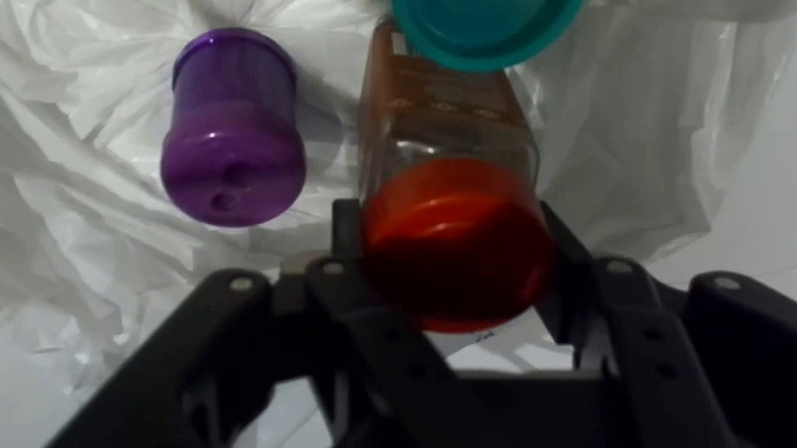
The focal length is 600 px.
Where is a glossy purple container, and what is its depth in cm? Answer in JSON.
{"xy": [235, 158], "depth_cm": 18.3}
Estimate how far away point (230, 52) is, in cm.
21.3
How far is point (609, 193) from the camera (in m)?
0.187
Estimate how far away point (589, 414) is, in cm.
8.8
